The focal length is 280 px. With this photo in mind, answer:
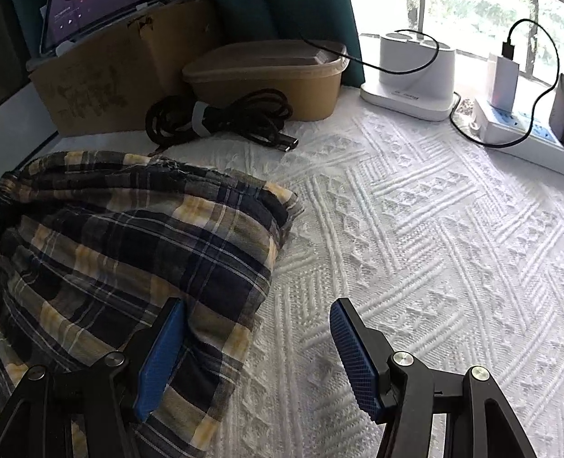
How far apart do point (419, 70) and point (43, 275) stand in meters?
0.330

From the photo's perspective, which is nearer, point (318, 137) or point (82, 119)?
point (318, 137)

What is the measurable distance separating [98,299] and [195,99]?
215mm

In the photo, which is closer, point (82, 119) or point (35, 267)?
point (35, 267)

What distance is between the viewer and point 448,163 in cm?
19.3

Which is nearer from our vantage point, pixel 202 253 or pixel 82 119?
pixel 202 253

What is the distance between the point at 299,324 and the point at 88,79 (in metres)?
0.342

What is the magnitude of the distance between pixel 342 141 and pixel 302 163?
44 millimetres

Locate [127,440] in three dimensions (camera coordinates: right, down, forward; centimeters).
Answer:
(-3.4, 4.8, 4.2)

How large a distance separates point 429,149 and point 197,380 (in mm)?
230

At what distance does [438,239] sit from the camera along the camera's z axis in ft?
0.490

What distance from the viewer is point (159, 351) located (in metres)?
0.077

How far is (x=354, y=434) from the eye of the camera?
3.60 inches

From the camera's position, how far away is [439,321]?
0.387 feet

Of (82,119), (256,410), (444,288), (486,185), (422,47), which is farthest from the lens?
(82,119)

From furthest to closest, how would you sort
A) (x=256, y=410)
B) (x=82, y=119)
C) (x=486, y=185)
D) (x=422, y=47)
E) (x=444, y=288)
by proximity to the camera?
(x=82, y=119), (x=422, y=47), (x=486, y=185), (x=444, y=288), (x=256, y=410)

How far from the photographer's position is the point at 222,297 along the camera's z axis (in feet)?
0.353

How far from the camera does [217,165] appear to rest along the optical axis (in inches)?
8.57

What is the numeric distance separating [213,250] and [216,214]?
16mm

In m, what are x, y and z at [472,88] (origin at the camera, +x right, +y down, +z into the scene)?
(0.277, -0.200, 0.295)

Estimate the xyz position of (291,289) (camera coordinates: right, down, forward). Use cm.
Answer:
(0.5, 3.1, 14.2)

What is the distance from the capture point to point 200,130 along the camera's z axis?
24.0cm

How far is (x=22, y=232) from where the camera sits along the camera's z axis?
11.9 centimetres
